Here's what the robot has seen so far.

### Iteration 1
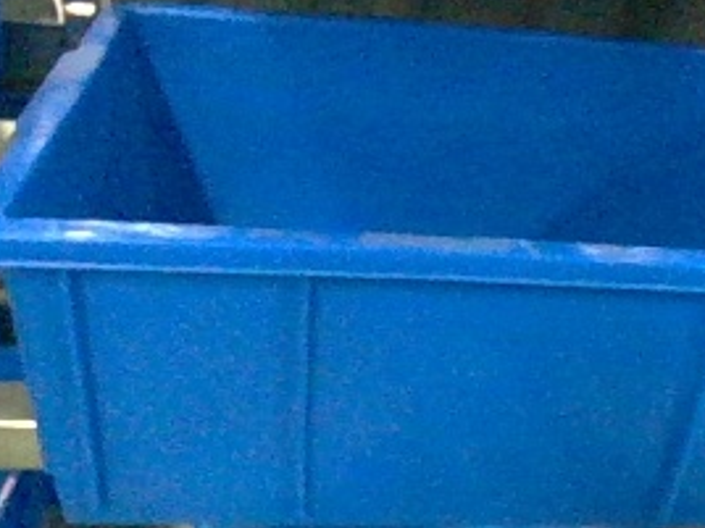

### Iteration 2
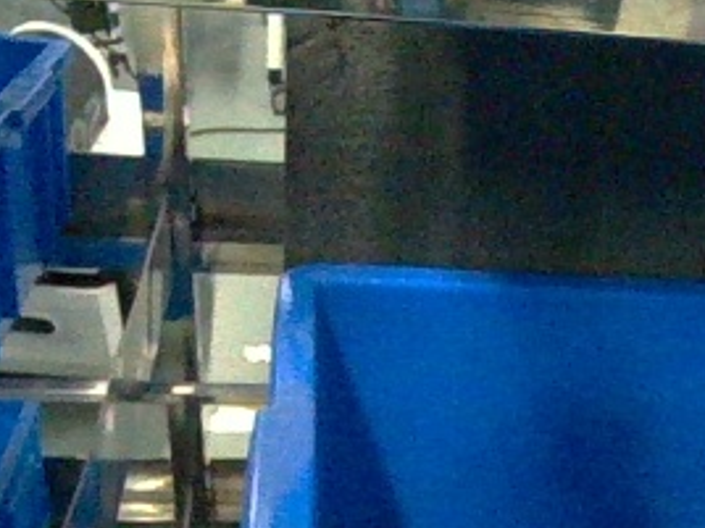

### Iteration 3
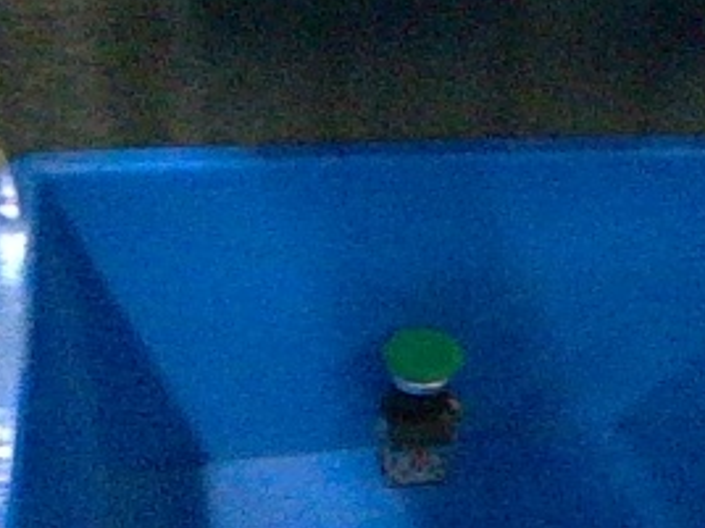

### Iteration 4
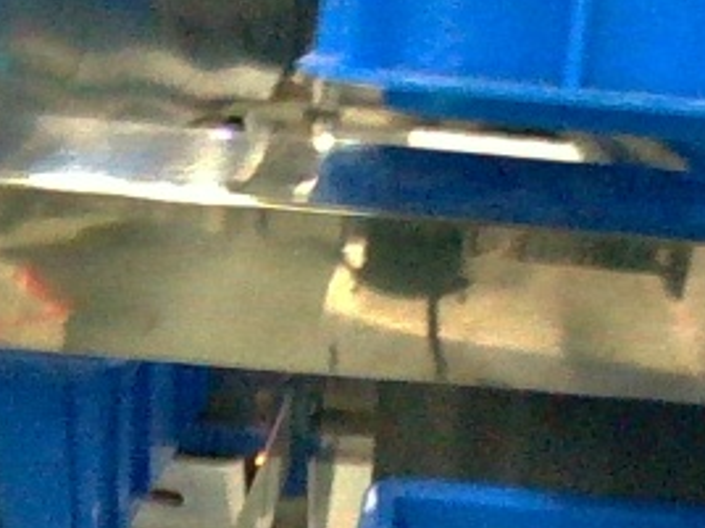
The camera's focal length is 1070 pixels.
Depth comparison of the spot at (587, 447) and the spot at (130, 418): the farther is the spot at (130, 418).
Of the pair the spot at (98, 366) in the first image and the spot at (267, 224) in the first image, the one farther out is the spot at (267, 224) in the first image.
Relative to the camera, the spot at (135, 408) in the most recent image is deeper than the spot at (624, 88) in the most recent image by 594 mm.
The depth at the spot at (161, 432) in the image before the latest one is 514 mm.
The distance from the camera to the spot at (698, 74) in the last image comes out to 196 mm.
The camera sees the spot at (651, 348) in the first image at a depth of 476 mm.
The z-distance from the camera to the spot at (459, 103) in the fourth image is 201 mm.
